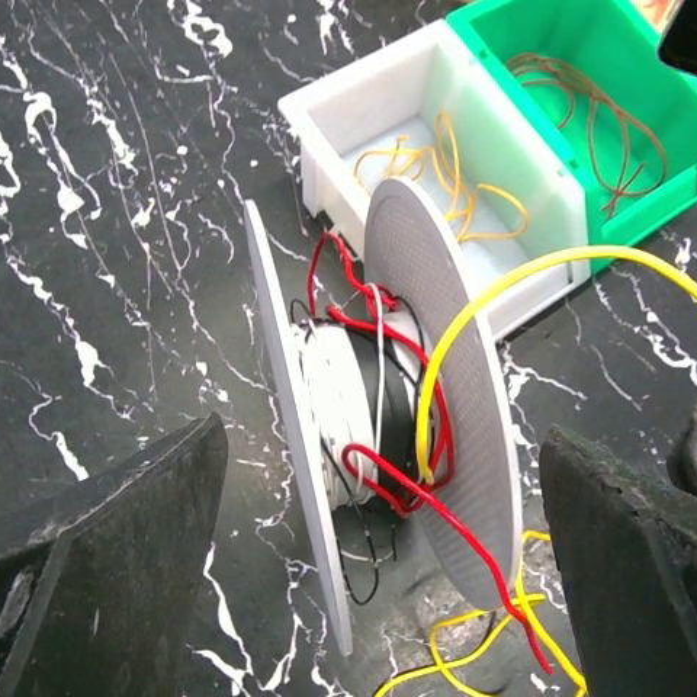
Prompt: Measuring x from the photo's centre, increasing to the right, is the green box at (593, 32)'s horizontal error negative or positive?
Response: Positive.

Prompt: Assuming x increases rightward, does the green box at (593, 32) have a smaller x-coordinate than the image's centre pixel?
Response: No.

